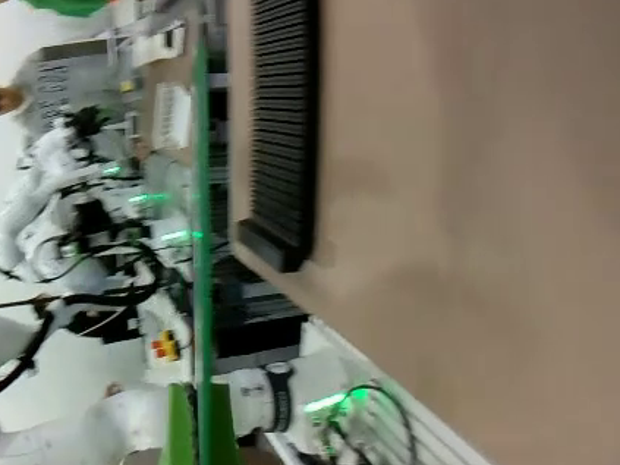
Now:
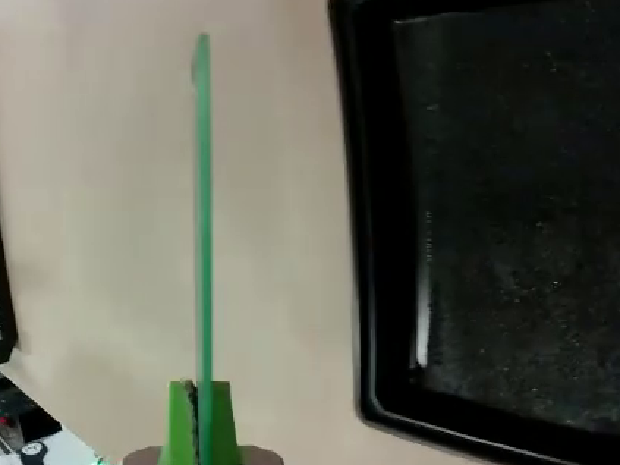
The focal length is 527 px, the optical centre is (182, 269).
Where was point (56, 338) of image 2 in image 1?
[386, 253]
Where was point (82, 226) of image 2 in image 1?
[472, 132]
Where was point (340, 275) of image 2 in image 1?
out of view
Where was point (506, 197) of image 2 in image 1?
out of view
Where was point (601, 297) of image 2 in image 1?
out of view
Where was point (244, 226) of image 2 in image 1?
out of view
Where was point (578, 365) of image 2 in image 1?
out of view
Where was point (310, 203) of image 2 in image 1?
out of view
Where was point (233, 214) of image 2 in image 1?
out of view
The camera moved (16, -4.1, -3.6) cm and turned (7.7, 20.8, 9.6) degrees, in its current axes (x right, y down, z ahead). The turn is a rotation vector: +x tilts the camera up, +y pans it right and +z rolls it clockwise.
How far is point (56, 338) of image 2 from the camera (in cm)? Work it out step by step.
Match in image 1: (386, 253)
Lens distortion: too large to triangulate
Depth by eye ≈ 59.2 cm
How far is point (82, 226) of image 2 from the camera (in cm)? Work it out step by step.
Match in image 1: (472, 132)
Lens distortion: too large to triangulate
Depth by eye ≈ 47.7 cm
